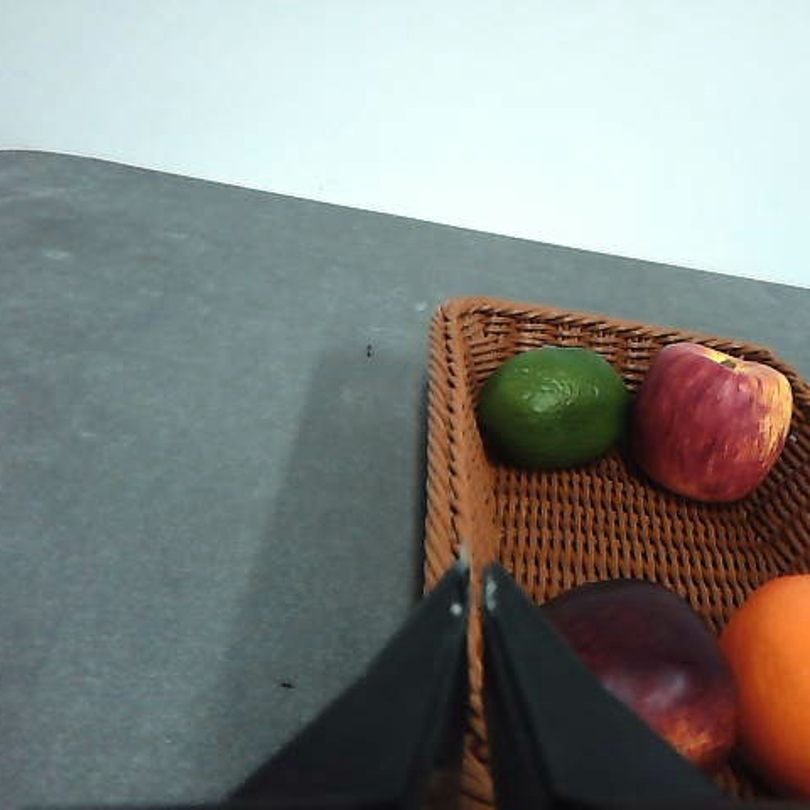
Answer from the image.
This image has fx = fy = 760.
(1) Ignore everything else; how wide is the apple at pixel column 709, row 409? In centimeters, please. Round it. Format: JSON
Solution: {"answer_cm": 7}
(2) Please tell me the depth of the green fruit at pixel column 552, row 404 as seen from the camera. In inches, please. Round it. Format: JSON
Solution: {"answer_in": 13}
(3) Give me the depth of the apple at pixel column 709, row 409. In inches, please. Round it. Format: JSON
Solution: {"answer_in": 13}
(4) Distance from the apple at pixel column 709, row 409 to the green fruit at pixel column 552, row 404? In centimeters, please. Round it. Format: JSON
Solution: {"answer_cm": 7}
